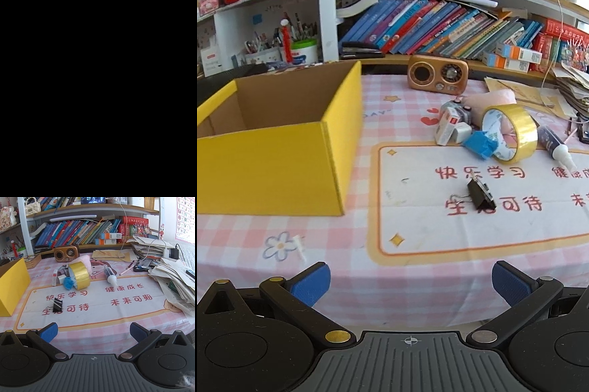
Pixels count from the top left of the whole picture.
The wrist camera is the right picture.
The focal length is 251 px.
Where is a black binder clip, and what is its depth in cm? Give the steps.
Pixel: (482, 195)
Endpoints: (471, 177), (487, 210)
Span in pixels = √((487 − 471)² + (210 − 177)²) = 37 px
Actual span ≈ 4.6 cm
Distance = focal length × actual span ÷ span in pixels = 251 × 4.6 ÷ 37 = 31.2 cm
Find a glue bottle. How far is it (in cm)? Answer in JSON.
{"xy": [557, 146], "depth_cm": 36.7}
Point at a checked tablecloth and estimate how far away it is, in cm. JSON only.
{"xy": [428, 273], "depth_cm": 23.4}
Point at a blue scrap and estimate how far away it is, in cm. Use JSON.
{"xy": [480, 143], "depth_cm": 35.4}
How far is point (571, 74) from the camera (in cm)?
55.7
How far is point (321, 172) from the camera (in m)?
0.228
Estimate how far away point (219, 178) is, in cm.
22.1
